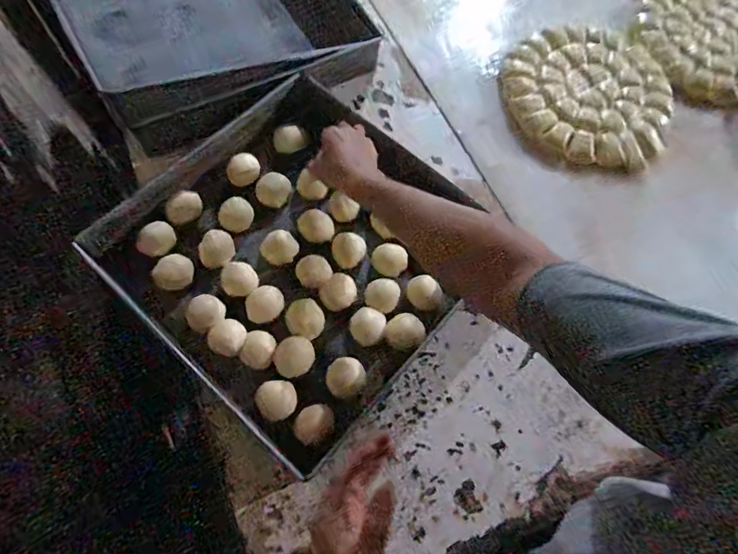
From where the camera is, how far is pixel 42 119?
1.050m

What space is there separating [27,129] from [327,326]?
3.055ft

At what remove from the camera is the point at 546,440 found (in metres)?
0.527

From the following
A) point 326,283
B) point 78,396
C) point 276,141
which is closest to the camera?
point 326,283

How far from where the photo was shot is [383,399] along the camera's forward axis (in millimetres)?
539

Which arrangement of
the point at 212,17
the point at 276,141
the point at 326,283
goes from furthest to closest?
the point at 212,17 > the point at 276,141 > the point at 326,283

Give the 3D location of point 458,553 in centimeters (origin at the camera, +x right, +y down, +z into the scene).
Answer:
(9.8, 30.3, 47.8)

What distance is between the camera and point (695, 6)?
793 mm

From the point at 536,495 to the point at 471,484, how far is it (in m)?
0.075

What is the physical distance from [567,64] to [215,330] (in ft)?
2.320

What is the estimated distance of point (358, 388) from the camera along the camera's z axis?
1.757 feet

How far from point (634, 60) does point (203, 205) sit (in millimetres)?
751

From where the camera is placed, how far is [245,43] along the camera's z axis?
741 mm

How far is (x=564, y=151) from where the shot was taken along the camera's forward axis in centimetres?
68.7

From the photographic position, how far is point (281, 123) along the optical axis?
0.655m

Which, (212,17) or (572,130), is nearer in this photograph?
(572,130)

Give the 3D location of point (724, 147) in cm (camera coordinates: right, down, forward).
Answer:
(57.9, -21.1, 71.0)

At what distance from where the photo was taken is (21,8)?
103.1 cm

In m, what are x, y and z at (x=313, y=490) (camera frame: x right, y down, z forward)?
(-0.063, 0.245, 0.500)

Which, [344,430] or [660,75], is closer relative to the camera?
[344,430]

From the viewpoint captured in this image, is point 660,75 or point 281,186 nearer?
point 281,186

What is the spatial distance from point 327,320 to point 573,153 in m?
0.467

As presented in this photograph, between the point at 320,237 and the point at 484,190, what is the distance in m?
0.263
